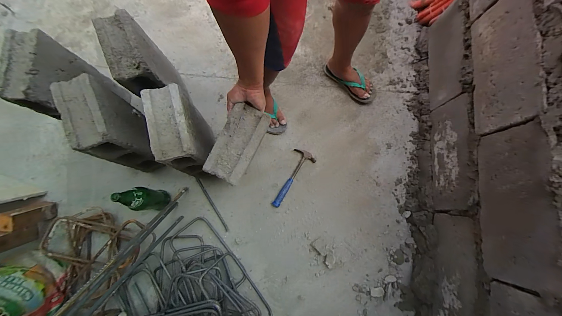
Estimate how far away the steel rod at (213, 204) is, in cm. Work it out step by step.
Edges: (196, 176), (228, 231)
Actual span ≈ 25.7 cm
Apparent span = √((228 - 196)² + (231 - 176)²) = 64 px
Focal length ≈ 240 px
Distance from the camera = focal length · actual span / apparent span = 240 · 25.7 / 64 = 96.4 cm
